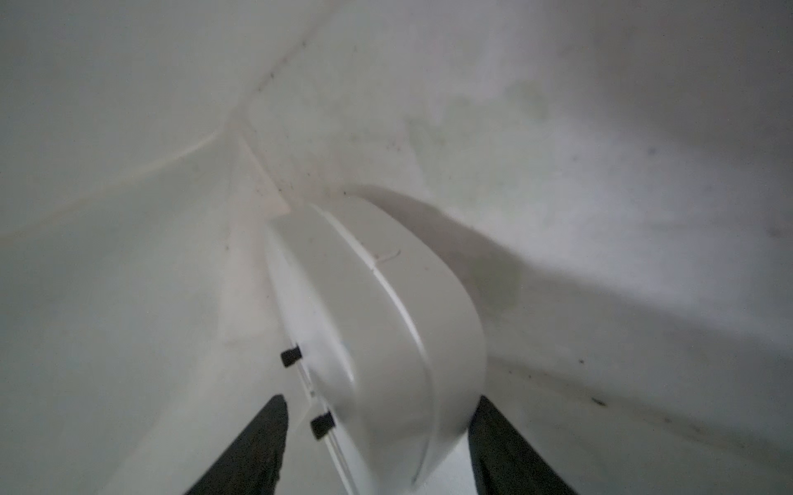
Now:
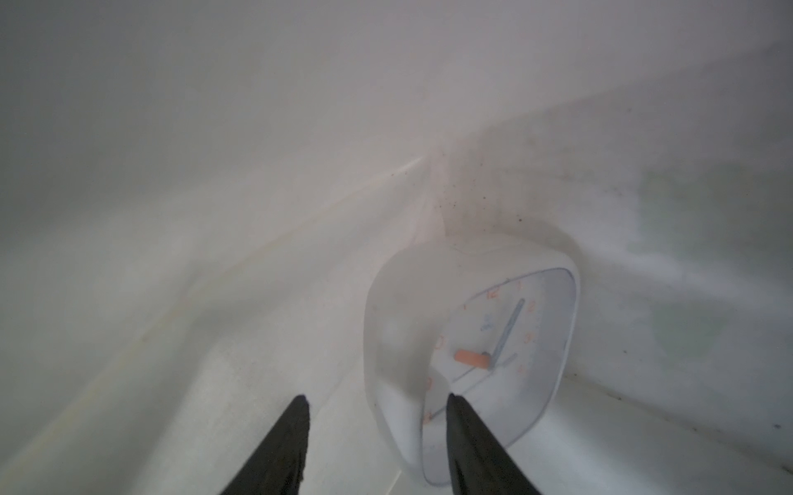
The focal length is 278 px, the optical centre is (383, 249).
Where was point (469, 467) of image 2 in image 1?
on the gripper
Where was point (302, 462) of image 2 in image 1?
on the gripper
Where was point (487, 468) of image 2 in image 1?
on the gripper
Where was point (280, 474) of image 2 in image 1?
on the gripper
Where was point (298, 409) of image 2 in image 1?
on the gripper
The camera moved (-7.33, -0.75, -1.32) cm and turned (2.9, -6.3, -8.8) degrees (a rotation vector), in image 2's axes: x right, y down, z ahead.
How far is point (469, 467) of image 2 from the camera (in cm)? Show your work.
Same point in image 1: it moves with the camera, so can't triangulate
Depth ≈ 7.4 cm
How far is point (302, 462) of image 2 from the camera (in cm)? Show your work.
Same point in image 1: it moves with the camera, so can't triangulate
Depth ≈ 8.8 cm
